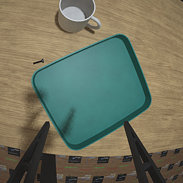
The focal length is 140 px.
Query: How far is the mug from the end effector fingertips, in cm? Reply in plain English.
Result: 36.4 cm from the fingertips.
